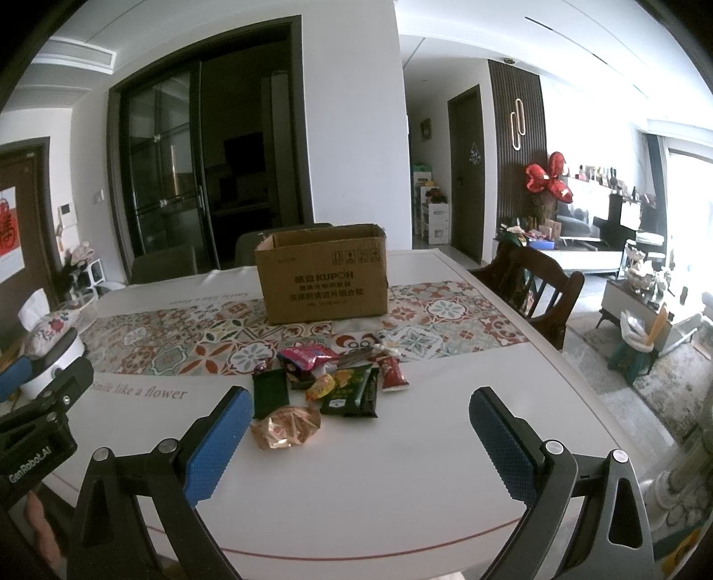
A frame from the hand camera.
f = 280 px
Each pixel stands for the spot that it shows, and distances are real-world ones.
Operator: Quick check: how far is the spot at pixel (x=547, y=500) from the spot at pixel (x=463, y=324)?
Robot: Estimated: 46.3 centimeters.
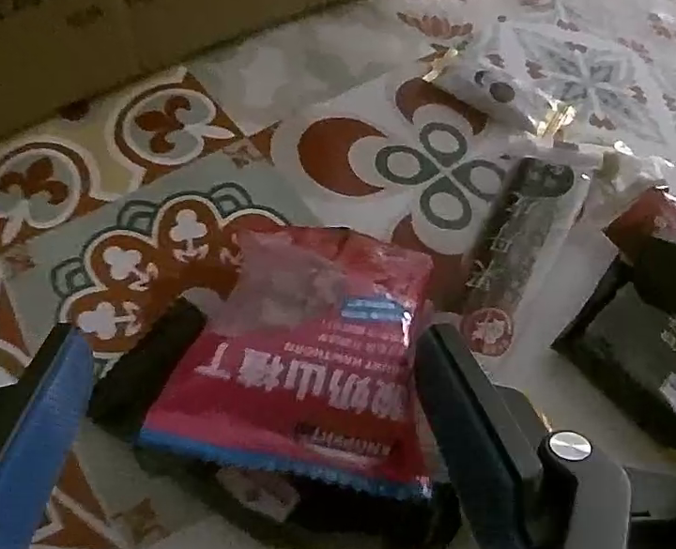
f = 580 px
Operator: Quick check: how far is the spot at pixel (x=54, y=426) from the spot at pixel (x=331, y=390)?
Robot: Estimated: 5.4 centimeters.
